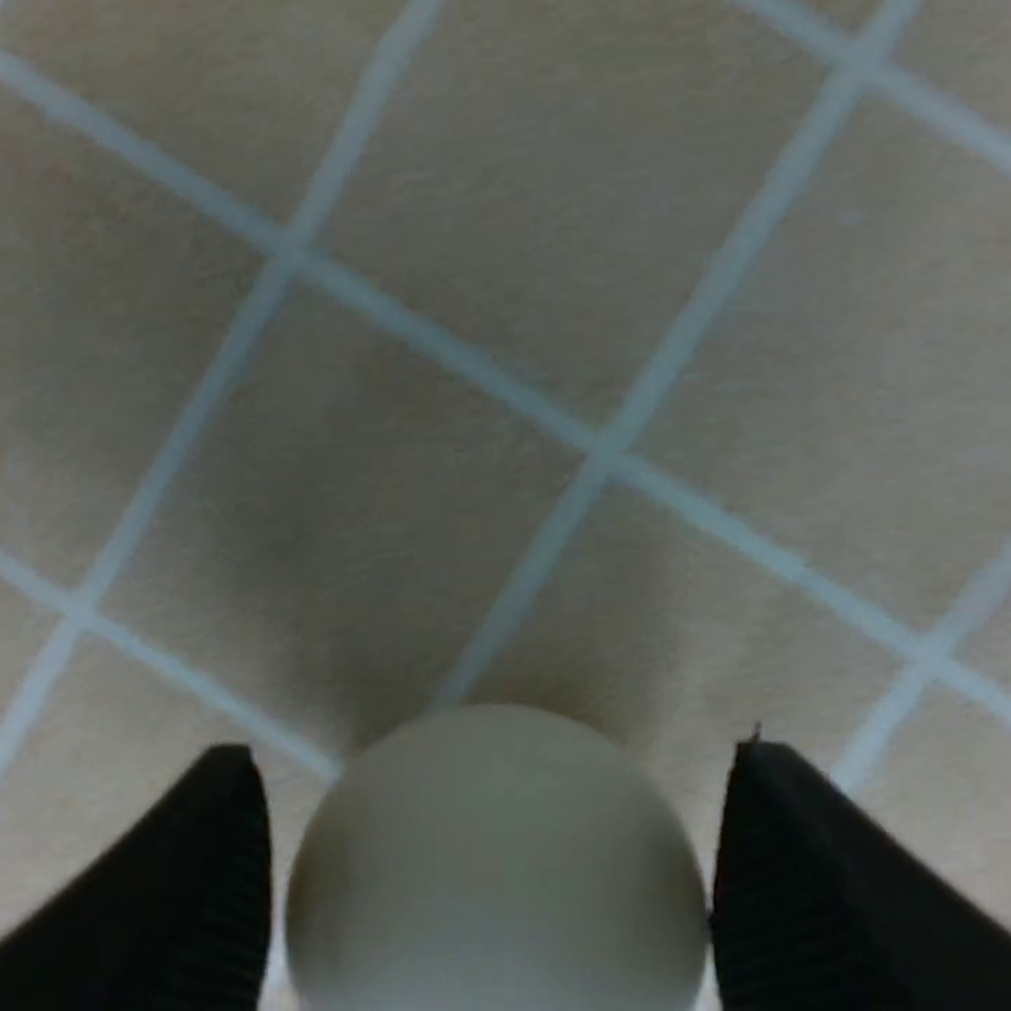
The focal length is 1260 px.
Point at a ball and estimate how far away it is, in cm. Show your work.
Position in the image: (493, 875)
Endpoints: (296, 857), (694, 857)
Size in pixels = 694 - 296 = 398 px
Actual size ≈ 3.6 cm
Depth = focal length × actual size / size in pixels = 1260 × 3.6 / 398 = 11.4 cm
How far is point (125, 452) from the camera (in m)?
0.14
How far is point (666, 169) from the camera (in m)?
0.13
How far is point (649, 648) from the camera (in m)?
0.14
